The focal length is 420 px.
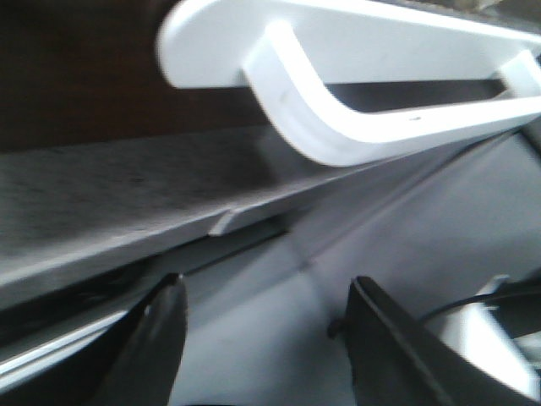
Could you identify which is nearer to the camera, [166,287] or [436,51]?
[166,287]

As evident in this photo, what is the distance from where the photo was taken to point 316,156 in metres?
0.106

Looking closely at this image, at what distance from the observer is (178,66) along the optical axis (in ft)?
0.308

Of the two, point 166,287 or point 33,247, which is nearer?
point 166,287

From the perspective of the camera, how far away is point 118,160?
0.241 meters

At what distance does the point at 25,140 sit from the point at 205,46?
49 millimetres

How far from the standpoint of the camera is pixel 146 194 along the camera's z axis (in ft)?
0.783

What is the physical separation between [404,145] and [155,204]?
162mm

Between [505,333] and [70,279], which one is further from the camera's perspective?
[505,333]

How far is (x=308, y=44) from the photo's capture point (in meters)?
0.109

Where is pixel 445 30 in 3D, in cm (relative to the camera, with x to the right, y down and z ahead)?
(5.9, -5.2, 14.1)

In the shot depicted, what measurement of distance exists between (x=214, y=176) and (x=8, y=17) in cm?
20.2

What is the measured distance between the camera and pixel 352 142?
98 millimetres

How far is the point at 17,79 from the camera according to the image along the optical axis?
0.272 ft

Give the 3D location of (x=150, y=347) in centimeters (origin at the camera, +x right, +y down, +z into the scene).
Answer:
(-2.2, 3.0, 7.7)

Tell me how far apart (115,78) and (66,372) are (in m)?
0.061

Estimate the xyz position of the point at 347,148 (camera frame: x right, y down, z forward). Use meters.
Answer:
(0.018, -0.009, 0.101)

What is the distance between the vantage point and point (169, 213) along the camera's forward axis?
0.788 feet

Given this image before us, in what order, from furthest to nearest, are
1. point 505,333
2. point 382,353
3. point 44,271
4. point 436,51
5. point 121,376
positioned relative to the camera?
point 505,333 > point 44,271 > point 436,51 > point 382,353 > point 121,376

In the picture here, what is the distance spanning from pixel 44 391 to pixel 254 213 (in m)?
0.225

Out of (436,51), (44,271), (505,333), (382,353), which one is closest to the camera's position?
(382,353)

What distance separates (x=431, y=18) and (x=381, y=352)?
101 millimetres

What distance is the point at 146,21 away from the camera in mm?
84
